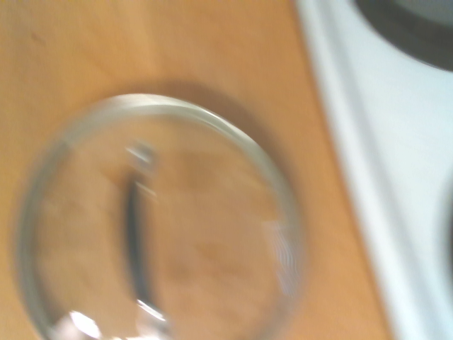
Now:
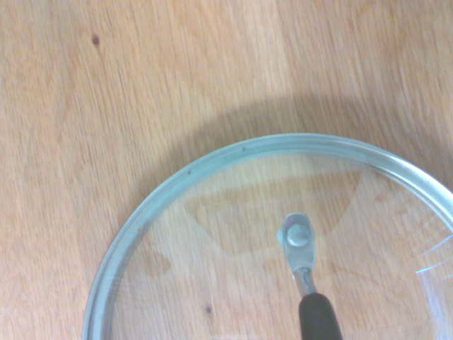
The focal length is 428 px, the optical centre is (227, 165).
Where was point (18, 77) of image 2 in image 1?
[10, 65]
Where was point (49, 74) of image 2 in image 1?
[30, 64]
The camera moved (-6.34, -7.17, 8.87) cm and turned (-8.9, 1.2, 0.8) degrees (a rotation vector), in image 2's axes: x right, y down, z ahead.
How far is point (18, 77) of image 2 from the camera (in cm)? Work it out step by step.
In image 1: (10, 65)
Lens distortion: small
Corrected for the turn = (10, 65) rotated by (8.9, -1.2, -0.8) degrees = (-15, -7)
Shift in y = -7 - 77 = -84 px
Pixels from centre = -7 - 165 = -172 px
Depth = (focal length * move down - pixels from centre * move ahead) / shift = (428 * (-7.17) - (-172) * 8.87) / (-84) = (-3068.76 - (-1525.64)) / (-84) = -1543.12 / (-84) = 18.4 cm
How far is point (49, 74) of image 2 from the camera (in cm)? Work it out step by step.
In image 1: (30, 64)
Lens distortion: small
Corrected for the turn = (30, 64) rotated by (8.9, -1.2, -0.8) degrees = (7, -8)
Shift in y = -8 - 74 = -82 px
Pixels from centre = -8 - 165 = -173 px
Depth = (focal length * move down - pixels from centre * move ahead) / shift = (428 * (-7.17) - (-173) * 8.87) / (-82) = (-3068.76 - (-1534.51)) / (-82) = -1534.25 / (-82) = 18.7 cm
